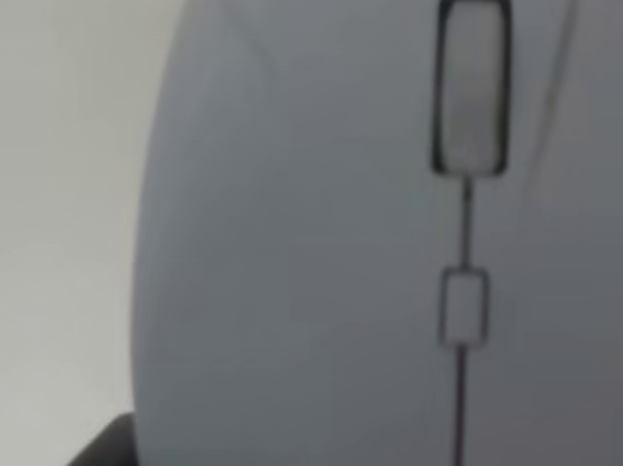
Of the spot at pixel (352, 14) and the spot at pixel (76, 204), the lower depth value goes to the spot at pixel (352, 14).
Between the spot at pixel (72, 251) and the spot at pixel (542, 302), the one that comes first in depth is the spot at pixel (542, 302).
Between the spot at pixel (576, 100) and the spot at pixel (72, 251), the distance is 9.3 centimeters.
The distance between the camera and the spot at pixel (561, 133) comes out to 9.6 centimeters.
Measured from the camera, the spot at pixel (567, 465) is 9.5 centimeters away.
